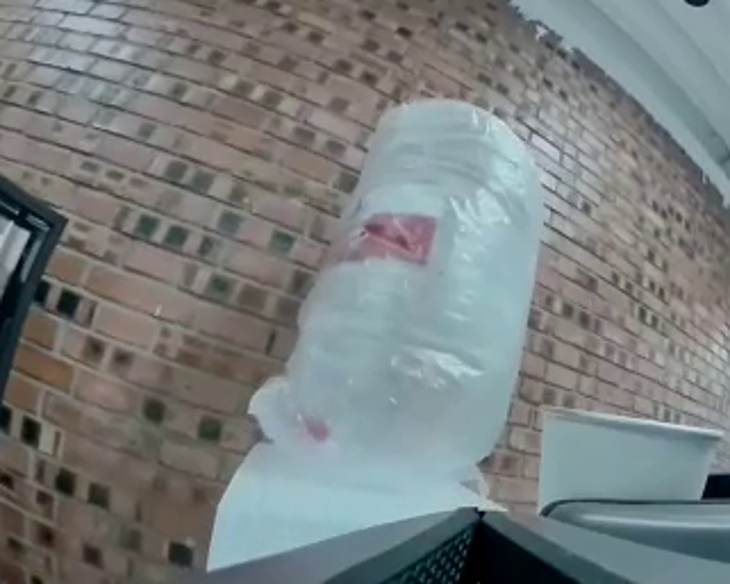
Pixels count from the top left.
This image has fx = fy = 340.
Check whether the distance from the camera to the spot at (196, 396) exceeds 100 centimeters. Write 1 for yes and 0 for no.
0

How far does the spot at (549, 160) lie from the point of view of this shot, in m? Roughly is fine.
0.88 meters

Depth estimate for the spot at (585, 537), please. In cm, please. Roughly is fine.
6 centimeters

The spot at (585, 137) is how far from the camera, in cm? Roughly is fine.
95 centimeters

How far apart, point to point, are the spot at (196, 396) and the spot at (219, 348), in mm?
90 millimeters

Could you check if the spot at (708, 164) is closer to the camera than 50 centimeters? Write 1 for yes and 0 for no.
0

